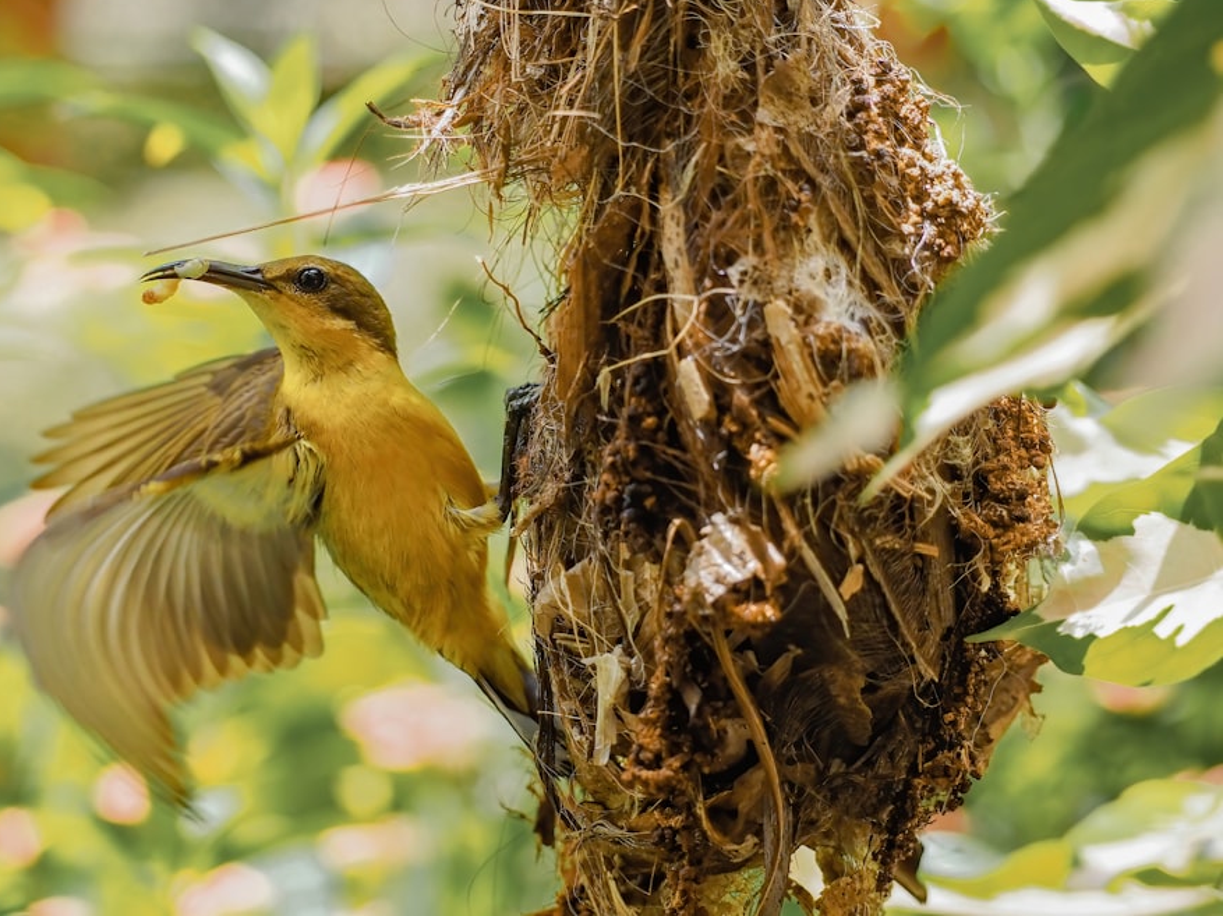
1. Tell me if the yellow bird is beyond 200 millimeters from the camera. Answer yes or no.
yes
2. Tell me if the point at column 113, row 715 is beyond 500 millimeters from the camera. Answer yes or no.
no
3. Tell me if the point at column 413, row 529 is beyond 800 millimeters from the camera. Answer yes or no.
no
